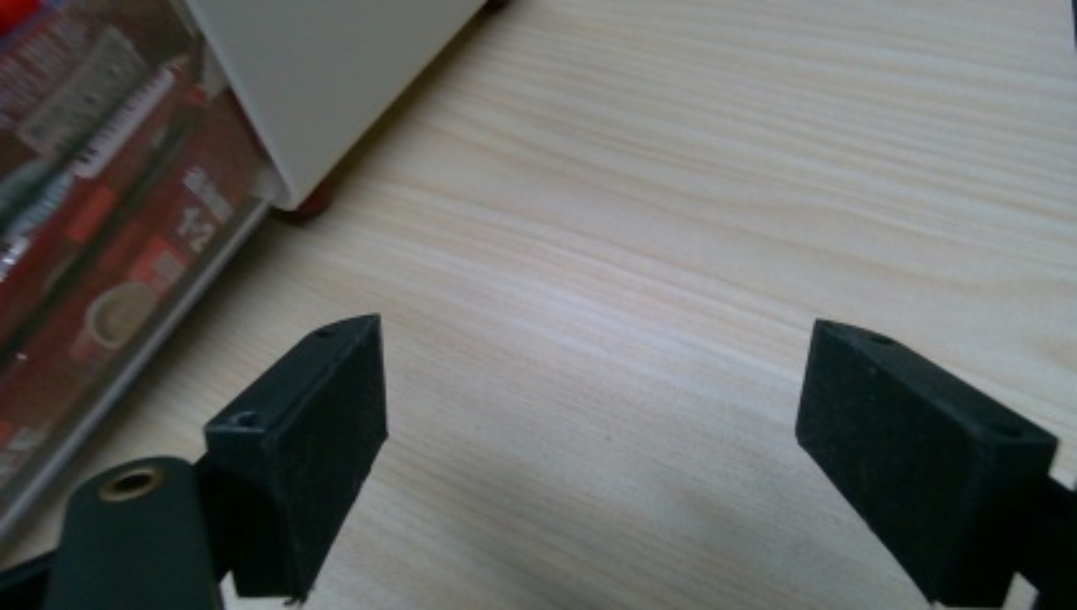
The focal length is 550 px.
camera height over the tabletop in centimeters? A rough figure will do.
About 12 centimeters.
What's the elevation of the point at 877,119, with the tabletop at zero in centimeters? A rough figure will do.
About 0 centimeters.
